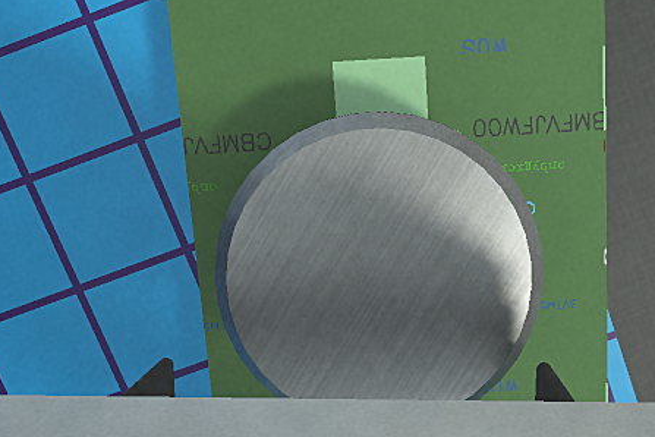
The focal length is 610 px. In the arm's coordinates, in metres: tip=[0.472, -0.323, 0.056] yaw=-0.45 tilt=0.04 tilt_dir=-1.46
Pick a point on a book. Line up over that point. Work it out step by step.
Book: pixel (405, 35)
Going straight down, the gripper lands at: (355, 393)
Offset right in the image ≈ 0.013 m
Offset up in the image ≈ 0.095 m
Image right, in the arm's axes = (cos(yaw), sin(yaw)) = (cos(-0.45), sin(-0.45)) = (0.900, -0.435)
Image up, in the arm's axes = (-sin(yaw), cos(yaw)) = (0.435, 0.900)
Move = offset right × image right + offset up × image up = 0.013 × (0.900, -0.435) + 0.095 × (0.435, 0.900) = (0.053, 0.080) m
Goal = tip + move = (0.472, -0.323) + (0.053, 0.080) = (0.525, -0.243) m
Length of the move = √(0.053² + 0.080²) = 0.096 m
Lined up to begin with (within 0.02 m)? 0.096 ≥ 0.02, so no
